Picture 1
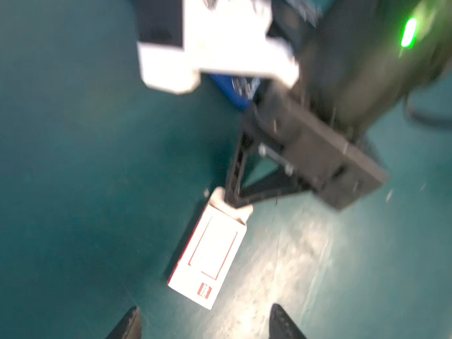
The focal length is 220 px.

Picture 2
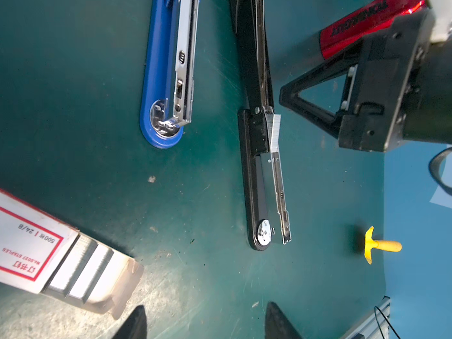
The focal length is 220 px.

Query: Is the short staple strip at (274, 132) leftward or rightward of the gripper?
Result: right
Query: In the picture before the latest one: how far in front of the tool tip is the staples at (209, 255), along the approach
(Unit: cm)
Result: about 7.2 cm
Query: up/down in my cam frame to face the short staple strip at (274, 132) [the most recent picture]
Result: up
